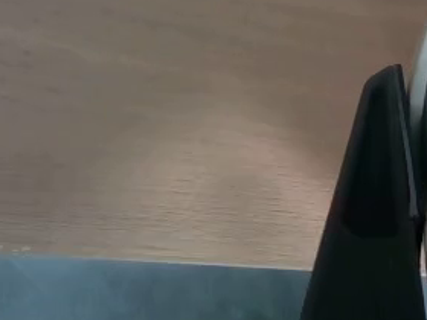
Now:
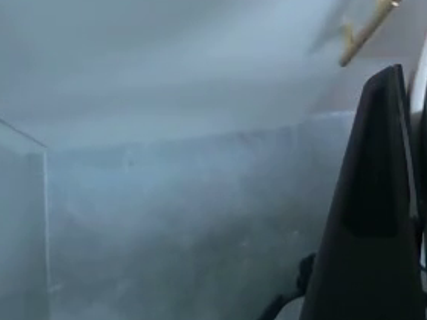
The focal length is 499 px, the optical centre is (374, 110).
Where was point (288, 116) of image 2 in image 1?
hidden
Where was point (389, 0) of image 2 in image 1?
hidden
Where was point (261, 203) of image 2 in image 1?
[214, 280]
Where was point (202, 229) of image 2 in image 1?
[141, 297]
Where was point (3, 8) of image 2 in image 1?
out of view
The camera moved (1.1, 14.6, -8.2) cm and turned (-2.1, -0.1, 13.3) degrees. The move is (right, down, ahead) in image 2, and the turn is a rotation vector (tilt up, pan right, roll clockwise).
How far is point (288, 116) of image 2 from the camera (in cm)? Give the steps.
In image 1: hidden, so can't triangulate
Estimated depth ~ 83.3 cm
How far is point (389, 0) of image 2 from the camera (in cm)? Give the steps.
In image 1: hidden, so can't triangulate
Estimated depth ~ 36.1 cm
